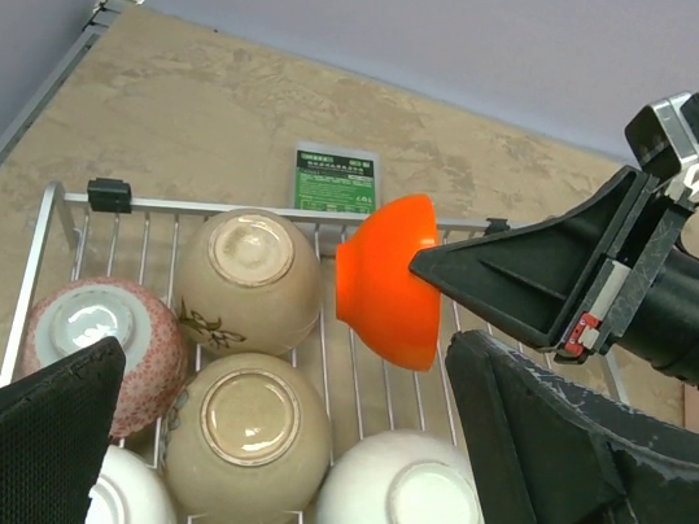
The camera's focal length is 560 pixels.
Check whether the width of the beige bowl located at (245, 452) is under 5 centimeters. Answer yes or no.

no

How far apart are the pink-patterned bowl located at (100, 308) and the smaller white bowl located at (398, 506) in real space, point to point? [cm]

21.5 centimeters

